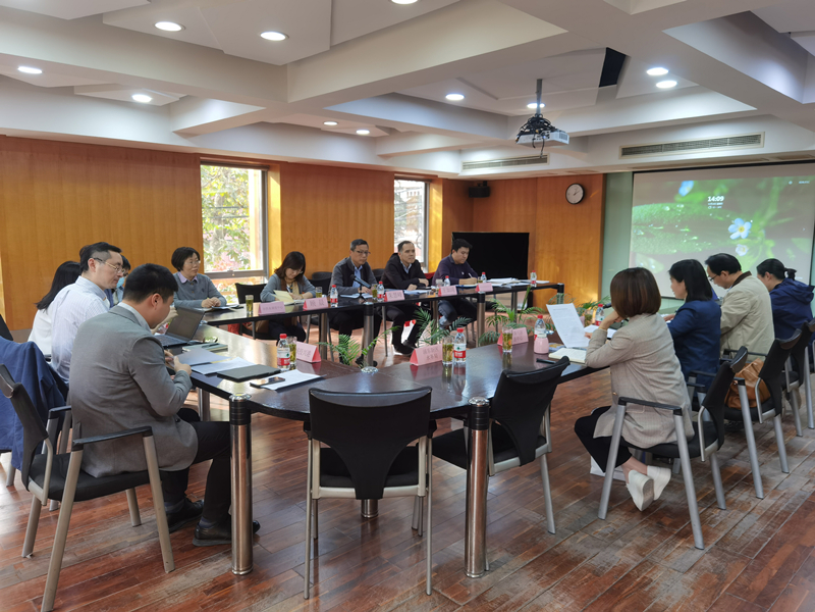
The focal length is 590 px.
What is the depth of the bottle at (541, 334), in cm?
353.0
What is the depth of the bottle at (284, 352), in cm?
293.9
